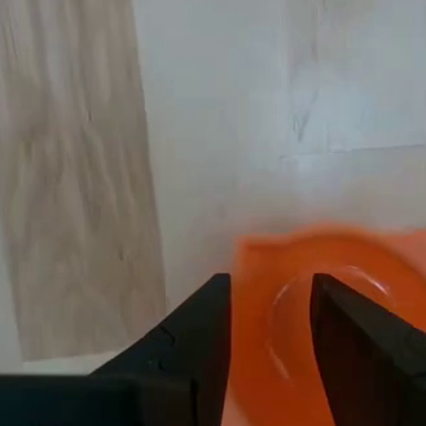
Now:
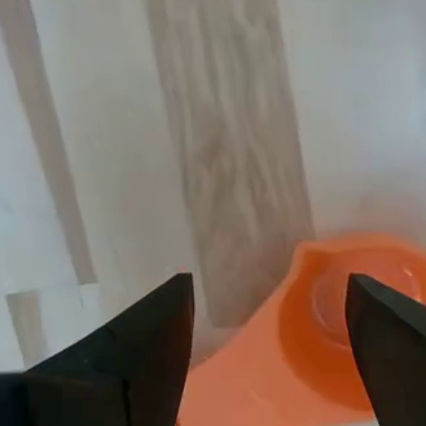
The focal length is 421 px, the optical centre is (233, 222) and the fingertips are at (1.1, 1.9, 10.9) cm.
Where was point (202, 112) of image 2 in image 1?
[21, 78]
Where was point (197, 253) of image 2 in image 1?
[9, 264]
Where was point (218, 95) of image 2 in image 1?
[44, 57]
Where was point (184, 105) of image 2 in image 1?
out of view
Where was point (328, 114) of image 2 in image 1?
[182, 98]
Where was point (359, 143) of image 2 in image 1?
[217, 137]
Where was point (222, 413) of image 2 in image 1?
out of view
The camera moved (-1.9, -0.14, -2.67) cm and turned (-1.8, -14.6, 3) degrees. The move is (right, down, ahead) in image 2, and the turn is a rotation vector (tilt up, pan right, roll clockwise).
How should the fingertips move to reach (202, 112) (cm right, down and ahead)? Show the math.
Same point in image 1: (21, 78)
Lens distortion: small
Without the rotation = (21, 78) rotated by (1.8, 14.6, -3) degrees = (134, 84)
Shift in x = 134 - 202 = -68 px
Pixels from centre = 134 - 233 = -99 px
Depth = (focal length * move right - pixels from centre * move ahead) / shift = (421 * (-1.9) - (-99) * (-2.67)) / (-68) = (-799.9 - 264.33) / (-68) = -1064.23 / (-68) = 15.7 cm
Right of the camera = (x - centre x) * depth / focal length = (202 - 233) * 15.7 / 421 = -1.2 cm
Down from the camera = (y - centre y) * depth / focal length = (112 - 222) * 15.7 / 421 = -4.1 cm
From the fingertips = (right, down, depth) - fingertips = (-1.2, -4.1, 15.7) - (1.1, 1.9, 10.9) = (-2.3, -6.0, 4.8) cm
Would the fingertips close on that exact spot? no
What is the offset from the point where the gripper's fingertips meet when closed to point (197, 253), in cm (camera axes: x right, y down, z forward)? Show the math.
Same point in image 1: (9, 264)
Lens distortion: small
Without the rotation = (9, 264) rotated by (1.8, 14.6, -3) degrees = (135, 255)
Shift in x = 135 - 197 = -62 px
Pixels from centre = 135 - 233 = -98 px
Depth = (focal length * move right - pixels from centre * move ahead) / shift = (421 * (-1.9) - (-98) * (-2.67)) / (-62) = (-799.9 - 261.66) / (-62) = -1061.56 / (-62) = 17.1 cm
Right of the camera = (x - centre x) * depth / focal length = (197 - 233) * 17.1 / 421 = -1.5 cm
Down from the camera = (y - centre y) * depth / focal length = (253 - 222) * 17.1 / 421 = 1.3 cm
From the fingertips = (right, down, depth) - fingertips = (-1.5, 1.3, 17.1) - (1.1, 1.9, 10.9) = (-2.6, -0.6, 6.2) cm
Would the fingertips close on that exact spot? no
